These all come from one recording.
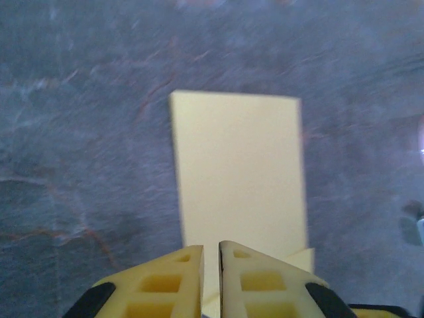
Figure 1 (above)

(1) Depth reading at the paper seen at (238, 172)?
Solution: 14.8 cm
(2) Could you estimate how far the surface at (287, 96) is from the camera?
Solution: 18.1 cm
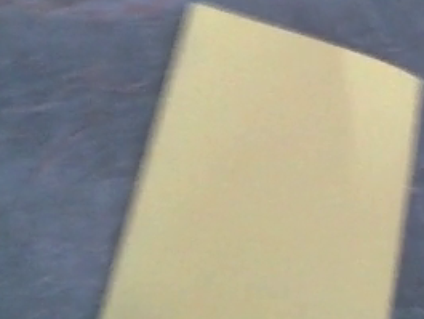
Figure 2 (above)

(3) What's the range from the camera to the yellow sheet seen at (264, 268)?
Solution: 22.6 cm
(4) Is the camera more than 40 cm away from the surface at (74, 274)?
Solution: No
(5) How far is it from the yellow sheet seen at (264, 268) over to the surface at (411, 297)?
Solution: 6.5 cm
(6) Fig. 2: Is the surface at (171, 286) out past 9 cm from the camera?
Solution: Yes
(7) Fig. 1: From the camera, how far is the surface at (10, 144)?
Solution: 8.4 cm
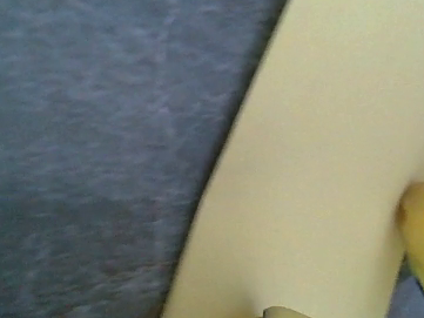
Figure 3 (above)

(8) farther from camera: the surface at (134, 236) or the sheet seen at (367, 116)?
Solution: The sheet seen at (367, 116)
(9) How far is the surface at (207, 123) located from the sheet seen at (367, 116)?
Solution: 5.0 cm
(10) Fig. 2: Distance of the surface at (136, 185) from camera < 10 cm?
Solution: No
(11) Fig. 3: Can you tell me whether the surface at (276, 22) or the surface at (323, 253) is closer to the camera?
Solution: The surface at (276, 22)
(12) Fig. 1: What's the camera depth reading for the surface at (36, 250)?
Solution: 8.7 cm
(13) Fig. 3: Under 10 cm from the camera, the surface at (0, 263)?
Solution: Yes
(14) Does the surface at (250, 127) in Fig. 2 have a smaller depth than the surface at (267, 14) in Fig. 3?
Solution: No
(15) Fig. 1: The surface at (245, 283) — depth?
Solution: 6.5 cm
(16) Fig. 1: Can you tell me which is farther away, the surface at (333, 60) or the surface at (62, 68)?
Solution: The surface at (333, 60)
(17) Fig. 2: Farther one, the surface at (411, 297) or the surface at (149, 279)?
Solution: The surface at (411, 297)
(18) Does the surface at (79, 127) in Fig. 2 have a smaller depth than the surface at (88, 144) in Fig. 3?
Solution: No
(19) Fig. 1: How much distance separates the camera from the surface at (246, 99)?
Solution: 15.5 cm
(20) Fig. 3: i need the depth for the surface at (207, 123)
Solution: 7.8 cm
